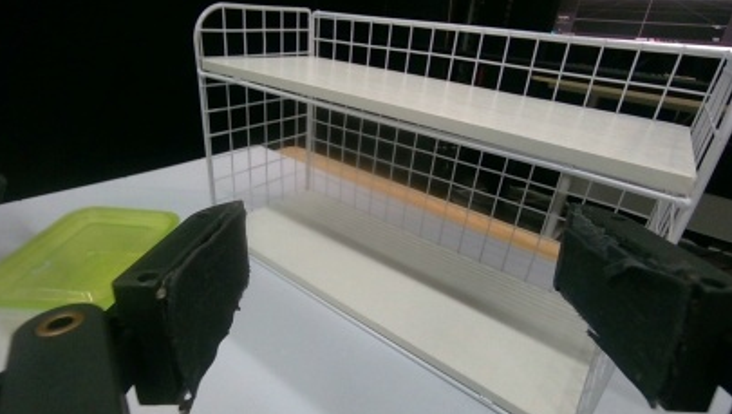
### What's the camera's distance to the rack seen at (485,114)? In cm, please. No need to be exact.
About 28 cm

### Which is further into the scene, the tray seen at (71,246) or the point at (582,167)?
The tray seen at (71,246)

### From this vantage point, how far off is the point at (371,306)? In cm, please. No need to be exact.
About 36 cm

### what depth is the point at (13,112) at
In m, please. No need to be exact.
About 0.68 m

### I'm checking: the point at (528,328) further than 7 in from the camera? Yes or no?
Yes

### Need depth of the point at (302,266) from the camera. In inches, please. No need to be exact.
About 16 in

